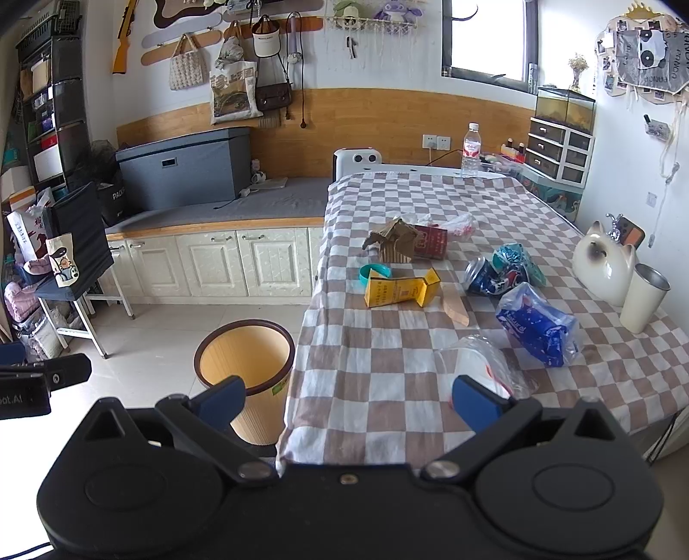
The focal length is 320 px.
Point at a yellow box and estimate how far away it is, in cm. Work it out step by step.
Position in the image: (383, 290)
Edges: (366, 289), (438, 287)
Apparent size = √((438 − 366)² + (289 − 287)²) = 72 px
True size ≈ 10.0 cm
Distance = focal length × true size ÷ apparent size = 320 × 10.0 ÷ 72 = 44.4 cm
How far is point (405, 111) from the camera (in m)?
1.594
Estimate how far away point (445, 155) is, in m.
1.725
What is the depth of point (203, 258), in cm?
150.4
